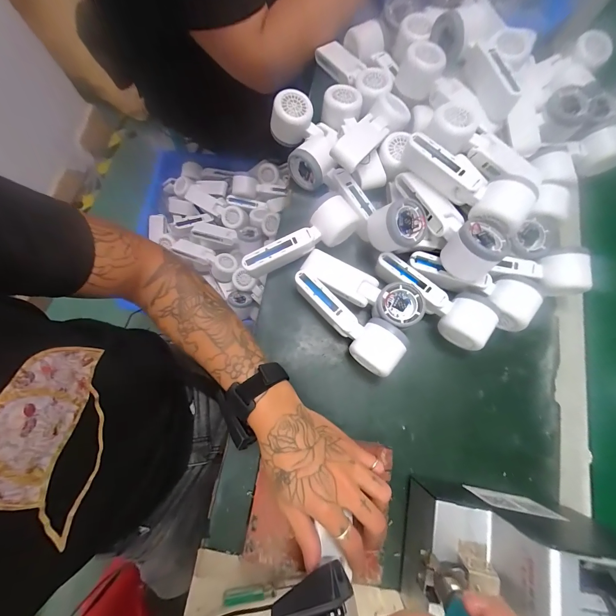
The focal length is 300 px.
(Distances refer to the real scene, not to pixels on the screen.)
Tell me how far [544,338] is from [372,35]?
19.28 inches

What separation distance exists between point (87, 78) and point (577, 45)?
1.409 m

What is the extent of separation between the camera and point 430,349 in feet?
1.340

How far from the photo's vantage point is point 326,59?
0.471 metres

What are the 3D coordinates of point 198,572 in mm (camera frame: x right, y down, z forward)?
(-122, 295, 334)

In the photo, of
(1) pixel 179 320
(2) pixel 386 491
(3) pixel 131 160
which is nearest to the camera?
(2) pixel 386 491

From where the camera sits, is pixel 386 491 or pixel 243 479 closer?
pixel 386 491

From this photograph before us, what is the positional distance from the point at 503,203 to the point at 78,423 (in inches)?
19.56

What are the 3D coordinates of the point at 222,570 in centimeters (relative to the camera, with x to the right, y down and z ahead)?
(-9.6, 29.4, 33.6)

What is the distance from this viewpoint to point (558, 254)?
0.372 metres

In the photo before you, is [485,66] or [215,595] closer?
[215,595]

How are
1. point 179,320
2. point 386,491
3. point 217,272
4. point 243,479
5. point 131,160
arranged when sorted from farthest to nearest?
point 131,160 → point 217,272 → point 243,479 → point 179,320 → point 386,491

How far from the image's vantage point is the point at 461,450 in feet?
1.206

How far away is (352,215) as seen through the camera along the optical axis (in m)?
0.396

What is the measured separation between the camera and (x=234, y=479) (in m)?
0.361

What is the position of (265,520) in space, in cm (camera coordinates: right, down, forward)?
(-4.5, 22.4, 31.6)

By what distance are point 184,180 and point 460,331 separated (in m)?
0.744

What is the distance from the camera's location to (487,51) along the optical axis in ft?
1.206

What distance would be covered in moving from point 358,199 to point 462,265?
0.528ft

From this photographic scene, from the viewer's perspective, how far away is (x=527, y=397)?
375 mm

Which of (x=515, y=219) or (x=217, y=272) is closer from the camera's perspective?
(x=515, y=219)

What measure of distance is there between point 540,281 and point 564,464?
0.230 m

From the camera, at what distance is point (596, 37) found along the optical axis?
44.4 centimetres
